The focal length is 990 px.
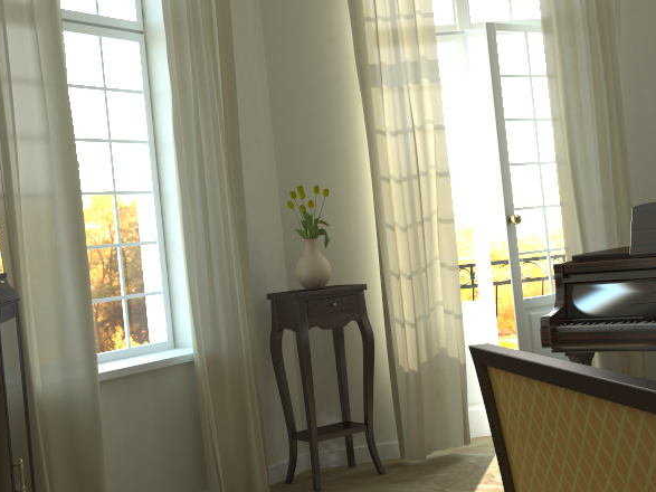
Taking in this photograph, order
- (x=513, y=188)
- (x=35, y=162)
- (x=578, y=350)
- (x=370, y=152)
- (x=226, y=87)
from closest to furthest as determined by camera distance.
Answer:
(x=35, y=162)
(x=578, y=350)
(x=226, y=87)
(x=370, y=152)
(x=513, y=188)

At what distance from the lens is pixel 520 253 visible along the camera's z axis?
6.48 meters

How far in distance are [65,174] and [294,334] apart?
2155 millimetres

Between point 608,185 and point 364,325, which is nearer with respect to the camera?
point 364,325

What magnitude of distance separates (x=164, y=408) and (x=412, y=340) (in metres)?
1.66

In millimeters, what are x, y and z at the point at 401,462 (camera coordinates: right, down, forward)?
(449, 1324, 6123)

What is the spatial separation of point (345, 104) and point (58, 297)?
2.53 metres

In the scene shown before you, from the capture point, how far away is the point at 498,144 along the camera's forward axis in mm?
6392

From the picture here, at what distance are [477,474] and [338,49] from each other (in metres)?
2.70

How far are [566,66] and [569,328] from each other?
6.67ft

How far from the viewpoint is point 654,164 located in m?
6.61

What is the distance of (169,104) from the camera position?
5.63m

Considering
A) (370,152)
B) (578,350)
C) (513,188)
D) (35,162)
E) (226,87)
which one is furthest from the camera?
(513,188)

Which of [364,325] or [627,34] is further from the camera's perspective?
[627,34]

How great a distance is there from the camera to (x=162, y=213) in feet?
18.7

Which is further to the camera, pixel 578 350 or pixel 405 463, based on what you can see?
pixel 405 463

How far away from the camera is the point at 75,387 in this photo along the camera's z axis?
4.38 metres

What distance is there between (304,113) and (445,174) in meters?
0.95

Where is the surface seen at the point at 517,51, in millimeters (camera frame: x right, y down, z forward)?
(1248, -1278, 6590)

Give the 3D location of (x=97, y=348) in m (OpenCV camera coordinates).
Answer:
(-1.23, 0.55, 5.24)

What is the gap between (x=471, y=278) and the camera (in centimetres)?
669

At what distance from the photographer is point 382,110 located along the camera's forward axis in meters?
6.08

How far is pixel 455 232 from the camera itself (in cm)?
617
